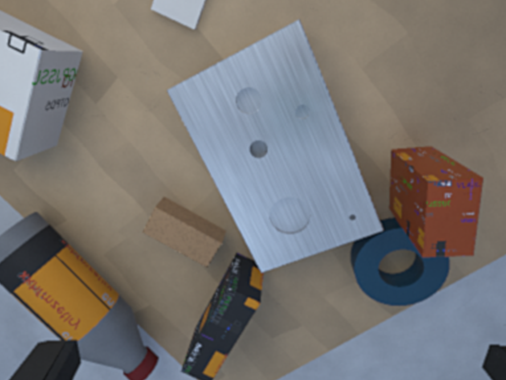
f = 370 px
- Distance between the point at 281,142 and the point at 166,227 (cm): 11.2
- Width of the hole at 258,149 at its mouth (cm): 1.2
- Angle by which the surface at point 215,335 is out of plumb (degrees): 90
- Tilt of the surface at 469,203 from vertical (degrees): 90
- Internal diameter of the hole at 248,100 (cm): 1.6
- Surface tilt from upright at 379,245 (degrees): 90
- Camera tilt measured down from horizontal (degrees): 70
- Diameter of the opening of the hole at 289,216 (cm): 2.7
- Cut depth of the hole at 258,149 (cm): 1.3
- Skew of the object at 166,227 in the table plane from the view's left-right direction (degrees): 30
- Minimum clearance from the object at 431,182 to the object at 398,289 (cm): 0.8
